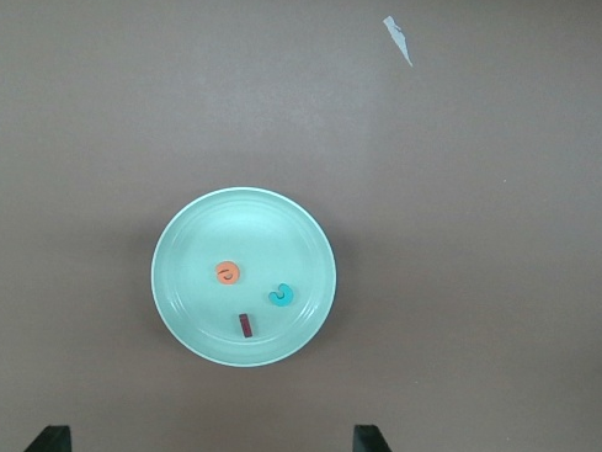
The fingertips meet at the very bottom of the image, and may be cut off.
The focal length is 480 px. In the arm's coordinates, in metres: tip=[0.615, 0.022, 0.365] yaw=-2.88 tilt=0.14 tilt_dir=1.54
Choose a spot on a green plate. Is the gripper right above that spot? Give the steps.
Green plate: pixel (252, 228)
Spot straight below the gripper: (248, 237)
Error right in the picture ≈ 0.005 m
Error up in the picture ≈ 0.009 m
Picture right, in the arm's axes = (cos(yaw), sin(yaw)) = (cos(-2.88), sin(-2.88)) = (-0.966, -0.259)
Picture up, in the arm's axes = (-sin(yaw), cos(yaw)) = (0.259, -0.966)
Move = error right × picture right + error up × picture up = 0.005 × (-0.966, -0.259) + 0.009 × (0.259, -0.966) = (-0.002, -0.010) m
New position = tip + move = (0.615, 0.022) + (-0.002, -0.010) = (0.613, 0.012) m
Distance to move = √((-0.002)² + (-0.010)²) = 0.010 m
Lined up (within 0.02 m)? 0.010 < 0.02, so yes
